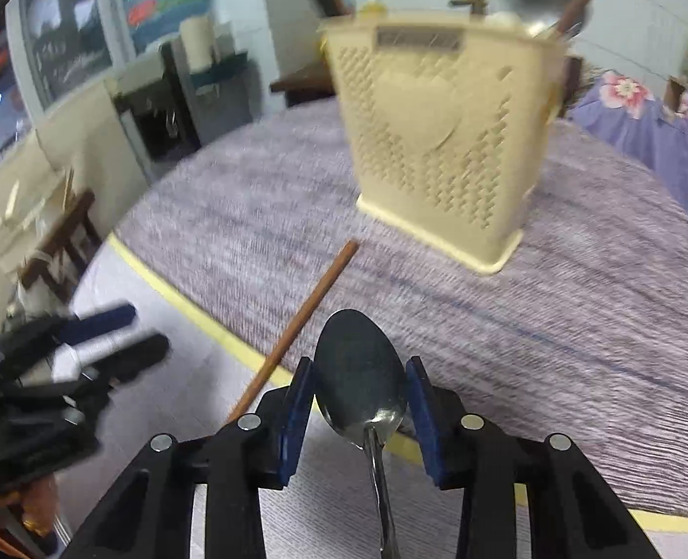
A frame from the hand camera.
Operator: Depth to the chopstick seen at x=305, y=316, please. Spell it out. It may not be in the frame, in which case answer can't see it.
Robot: nineteen centimetres
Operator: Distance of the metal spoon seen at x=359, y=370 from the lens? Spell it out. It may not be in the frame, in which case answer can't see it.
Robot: eleven centimetres
